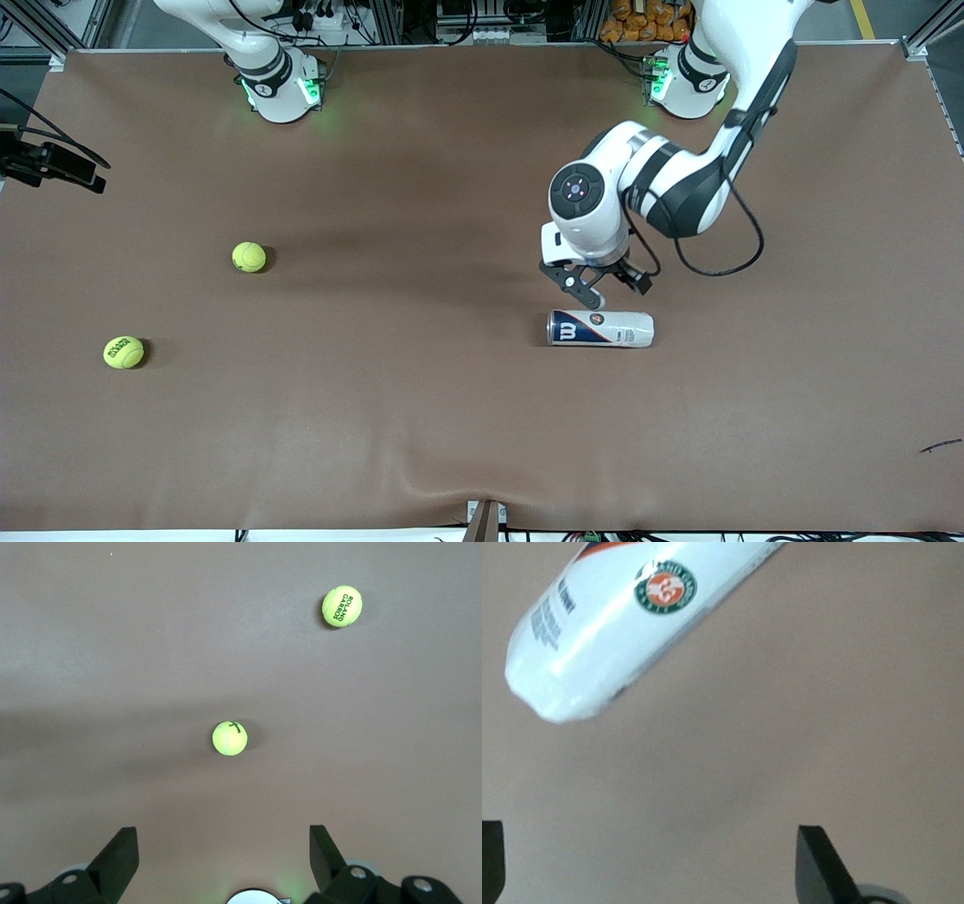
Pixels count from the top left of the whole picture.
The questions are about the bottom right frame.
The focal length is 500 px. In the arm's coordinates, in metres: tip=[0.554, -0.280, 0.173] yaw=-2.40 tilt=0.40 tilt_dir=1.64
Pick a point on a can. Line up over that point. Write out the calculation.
Can: at (672, 550)
Spot straight below the gripper: (733, 658)
Offset right in the picture ≈ -0.018 m
Offset up in the picture ≈ 0.081 m
Picture right, in the arm's axes = (cos(yaw), sin(yaw)) = (cos(-2.40), sin(-2.40)) = (-0.737, -0.675)
Picture up, in the arm's axes = (-sin(yaw), cos(yaw)) = (0.675, -0.737)
Move = offset right * picture right + offset up * picture up = -0.018 * (-0.737, -0.675) + 0.081 * (0.675, -0.737) = (0.068, -0.048) m
Target = tip + move = (0.554, -0.280) + (0.068, -0.048) = (0.622, -0.328) m
Length of the move = sqrt(0.068^2 + (-0.048)^2) = 0.083 m
Lined up already (within 0.02 m)? 0.083 >= 0.02, so no
